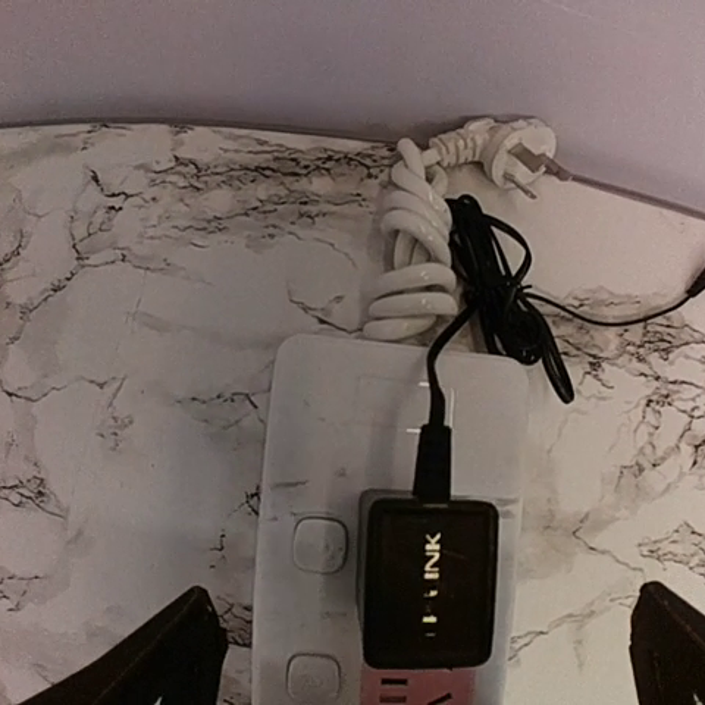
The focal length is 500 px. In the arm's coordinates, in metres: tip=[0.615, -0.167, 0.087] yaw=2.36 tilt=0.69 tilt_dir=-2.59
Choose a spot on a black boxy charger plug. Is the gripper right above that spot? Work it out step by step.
Black boxy charger plug: at (426, 591)
Spot straight below the gripper: (425, 620)
Gap right in the picture: about -0.001 m
Gap up in the picture: about 0.008 m
Picture right, in the arm's axes = (cos(yaw), sin(yaw)) = (cos(2.36), sin(2.36)) = (-0.710, 0.704)
Picture up, in the arm's axes = (-sin(yaw), cos(yaw)) = (-0.704, -0.710)
Move = gap right * picture right + gap up * picture up = -0.001 * (-0.710, 0.704) + 0.008 * (-0.704, -0.710) = (-0.005, -0.006) m
Goal = tip + move = (0.615, -0.167) + (-0.005, -0.006) = (0.610, -0.173) m
Length of the move = sqrt((-0.005)^2 + (-0.006)^2) = 0.008 m
Lined up (within 0.02 m)? 0.008 < 0.02, so yes
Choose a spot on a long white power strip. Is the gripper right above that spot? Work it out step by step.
Long white power strip: at (347, 414)
Spot straight below the gripper: (425, 620)
Gap right in the picture: about -0.015 m
Gap up in the picture: about 0.049 m
Picture right, in the arm's axes = (cos(yaw), sin(yaw)) = (cos(2.36), sin(2.36)) = (-0.710, 0.704)
Picture up, in the arm's axes = (-sin(yaw), cos(yaw)) = (-0.704, -0.710)
Move = gap right * picture right + gap up * picture up = -0.015 * (-0.710, 0.704) + 0.049 * (-0.704, -0.710) = (-0.024, -0.045) m
Goal = tip + move = (0.615, -0.167) + (-0.024, -0.045) = (0.591, -0.212) m
Length of the move = sqrt((-0.024)^2 + (-0.045)^2) = 0.051 m
Lined up (within 0.02 m)? 0.051 >= 0.02, so no
